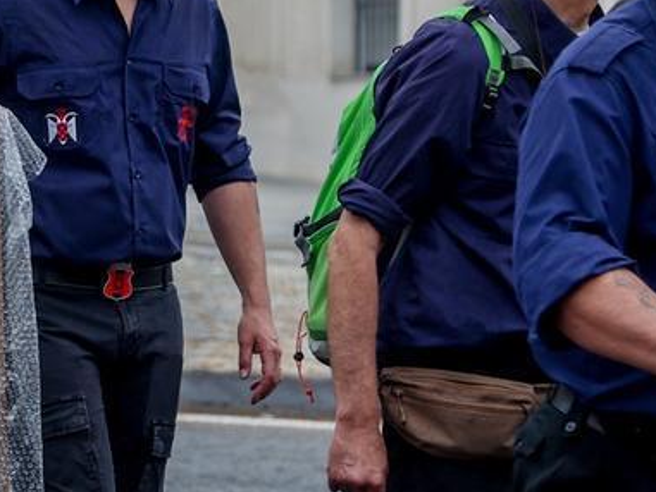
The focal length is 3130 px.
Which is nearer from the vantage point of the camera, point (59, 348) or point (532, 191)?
point (532, 191)

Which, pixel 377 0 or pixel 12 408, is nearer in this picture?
pixel 12 408

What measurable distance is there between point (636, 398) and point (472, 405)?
0.92 meters

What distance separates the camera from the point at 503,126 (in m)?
5.35

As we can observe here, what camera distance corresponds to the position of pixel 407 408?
5372 mm

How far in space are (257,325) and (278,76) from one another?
793 inches

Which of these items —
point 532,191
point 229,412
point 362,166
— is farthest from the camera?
point 229,412

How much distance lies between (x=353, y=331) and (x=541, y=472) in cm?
72

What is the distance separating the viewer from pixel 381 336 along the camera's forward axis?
215 inches

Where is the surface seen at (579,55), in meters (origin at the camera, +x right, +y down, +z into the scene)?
(0.36, -0.27, 4.56)

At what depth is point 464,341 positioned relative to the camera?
5.36 metres

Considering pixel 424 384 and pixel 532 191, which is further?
pixel 424 384

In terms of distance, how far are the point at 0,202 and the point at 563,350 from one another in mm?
1509

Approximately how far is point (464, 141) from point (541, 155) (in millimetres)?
805

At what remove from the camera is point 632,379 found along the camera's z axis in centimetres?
441

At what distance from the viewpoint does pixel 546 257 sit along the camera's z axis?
438cm

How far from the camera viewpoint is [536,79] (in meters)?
5.37

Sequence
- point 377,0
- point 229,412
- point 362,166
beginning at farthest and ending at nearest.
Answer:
point 377,0
point 229,412
point 362,166

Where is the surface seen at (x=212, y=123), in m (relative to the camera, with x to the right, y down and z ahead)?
(-0.23, -0.24, 6.13)

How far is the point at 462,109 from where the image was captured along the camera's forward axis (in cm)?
528

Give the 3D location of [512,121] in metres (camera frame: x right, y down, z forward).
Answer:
(0.31, -0.21, 5.35)

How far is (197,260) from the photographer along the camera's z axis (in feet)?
56.5

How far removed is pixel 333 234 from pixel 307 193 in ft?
61.9
